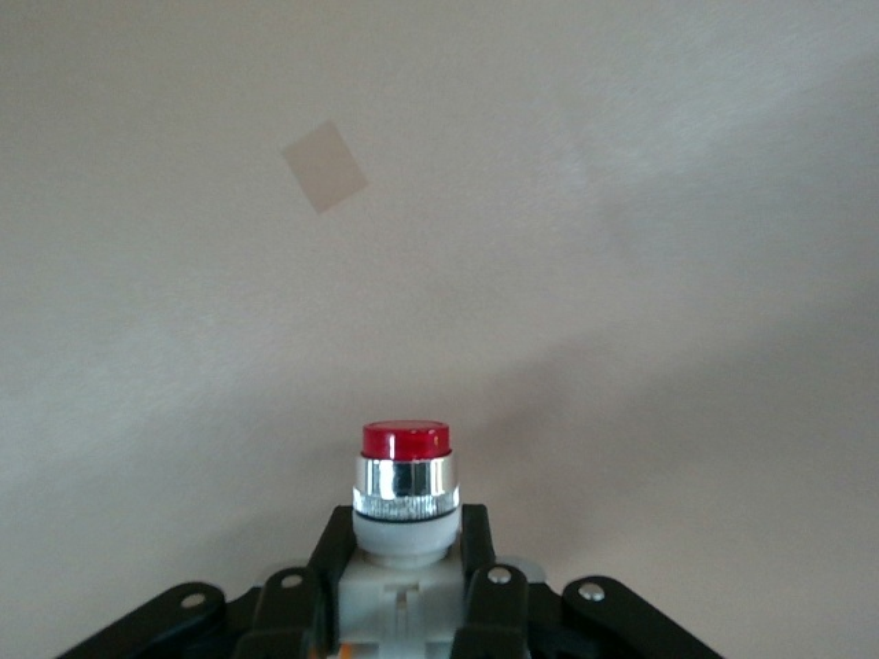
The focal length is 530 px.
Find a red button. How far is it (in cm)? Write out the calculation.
Pixel: (389, 440)
Edge pixels: (363, 440), (448, 440)
Size in the image = 448 - 363 = 85 px
Real size ≈ 2.2 cm
Depth = focal length · real size / size in the image = 530 · 2.2 / 85 = 13.7 cm
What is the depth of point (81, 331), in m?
0.210
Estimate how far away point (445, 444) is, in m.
0.143
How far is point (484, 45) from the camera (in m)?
0.196
